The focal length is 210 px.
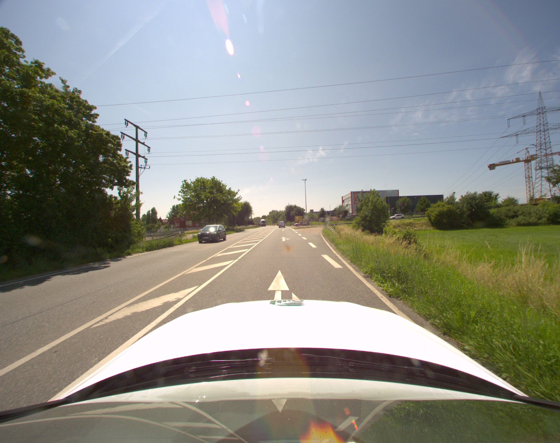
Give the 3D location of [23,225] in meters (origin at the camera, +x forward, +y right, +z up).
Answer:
(8.27, -10.28, -0.21)

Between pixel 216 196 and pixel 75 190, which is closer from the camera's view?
pixel 75 190

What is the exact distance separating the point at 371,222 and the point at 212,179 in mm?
34626

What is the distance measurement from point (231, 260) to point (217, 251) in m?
3.39

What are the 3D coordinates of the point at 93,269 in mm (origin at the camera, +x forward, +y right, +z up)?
(7491, -6794, -1737)

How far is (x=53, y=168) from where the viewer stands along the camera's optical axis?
899 cm

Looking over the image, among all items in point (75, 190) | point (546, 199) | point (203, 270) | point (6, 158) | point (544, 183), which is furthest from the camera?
point (544, 183)

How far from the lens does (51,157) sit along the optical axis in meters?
7.99

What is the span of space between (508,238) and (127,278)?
1435 inches

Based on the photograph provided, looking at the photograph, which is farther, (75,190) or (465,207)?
(465,207)

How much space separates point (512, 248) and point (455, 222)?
37823mm

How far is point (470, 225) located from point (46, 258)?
67.7 meters

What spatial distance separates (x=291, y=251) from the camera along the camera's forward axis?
36.5 feet

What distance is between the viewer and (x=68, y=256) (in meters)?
7.86

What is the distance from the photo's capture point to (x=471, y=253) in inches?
653

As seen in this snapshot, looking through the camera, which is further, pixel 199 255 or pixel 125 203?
pixel 125 203

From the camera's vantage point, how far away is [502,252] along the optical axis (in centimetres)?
1651

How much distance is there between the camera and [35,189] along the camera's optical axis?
8.60 m

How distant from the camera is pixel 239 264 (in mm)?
7846

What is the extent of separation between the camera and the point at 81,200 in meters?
10.8

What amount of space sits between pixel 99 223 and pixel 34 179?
4029 millimetres

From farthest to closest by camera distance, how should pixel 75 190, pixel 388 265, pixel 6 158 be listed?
1. pixel 75 190
2. pixel 6 158
3. pixel 388 265

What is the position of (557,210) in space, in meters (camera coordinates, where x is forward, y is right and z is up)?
(46.21, 60.32, 2.06)
